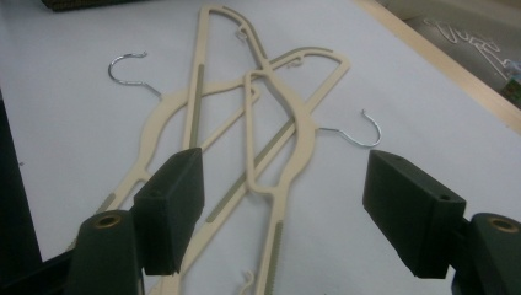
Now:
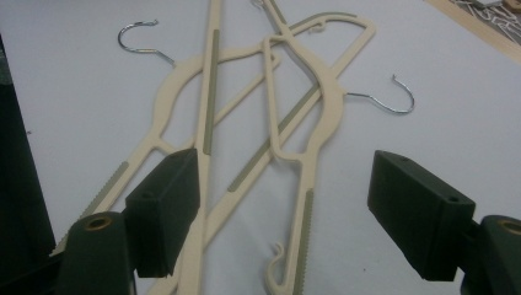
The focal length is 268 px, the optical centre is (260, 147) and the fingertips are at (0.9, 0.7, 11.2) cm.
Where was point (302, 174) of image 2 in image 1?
[274, 206]
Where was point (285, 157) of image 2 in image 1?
[259, 191]
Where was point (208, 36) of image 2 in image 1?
[193, 69]
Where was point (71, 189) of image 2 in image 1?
[61, 219]
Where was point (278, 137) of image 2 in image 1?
[253, 170]
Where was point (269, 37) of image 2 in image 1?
[250, 71]
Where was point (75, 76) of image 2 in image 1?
[67, 108]
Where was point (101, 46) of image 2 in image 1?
[92, 77]
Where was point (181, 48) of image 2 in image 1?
[167, 81]
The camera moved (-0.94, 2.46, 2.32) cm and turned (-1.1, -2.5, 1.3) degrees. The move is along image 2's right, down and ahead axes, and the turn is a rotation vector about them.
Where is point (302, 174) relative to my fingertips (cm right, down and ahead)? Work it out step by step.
In image 1: (274, 206)
Lens distortion: small
With the camera's turn undone = (274, 206) rotated by (1.1, 2.5, -1.3) degrees = (287, 200)
Shift in y = 200 - 174 = 26 px
Pixels from centre = 200 - 147 = 53 px
Depth = (focal length × move down - pixels from centre × move ahead) / shift = (268 × 2.46 - 53 × 2.32) / 26 = (659.28 - 122.96) / 26 = 536.32 / 26 = 20.6 cm
Right of the camera = (x - centre x) × depth / focal length = (302 - 260) × 20.6 / 268 = 3.2 cm
Down from the camera = (y - centre y) × depth / focal length = (174 - 147) × 20.6 / 268 = 2.1 cm
From the fingertips = (right, down, depth) - fingertips = (3.2, 2.1, 20.6) - (0.9, 0.7, 11.2) = (2.3, 1.4, 9.4) cm
Between the fingers? no
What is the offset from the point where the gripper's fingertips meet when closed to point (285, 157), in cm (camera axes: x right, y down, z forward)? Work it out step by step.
In image 1: (259, 191)
Lens distortion: small
With the camera's turn undone = (259, 191) rotated by (1.1, 2.5, -1.3) degrees = (272, 186)
Shift in y = 186 - 157 = 29 px
Pixels from centre = 186 - 147 = 39 px
Depth = (focal length × move down - pixels from centre × move ahead) / shift = (268 × 2.46 - 39 × 2.32) / 29 = (659.28 - 90.48) / 29 = 568.8 / 29 = 19.6 cm
Right of the camera = (x - centre x) × depth / focal length = (285 - 260) × 19.6 / 268 = 1.8 cm
Down from the camera = (y - centre y) × depth / focal length = (157 - 147) × 19.6 / 268 = 0.7 cm
From the fingertips = (right, down, depth) - fingertips = (1.8, 0.7, 19.6) - (0.9, 0.7, 11.2) = (0.9, 0.0, 8.4) cm
Between the fingers? no
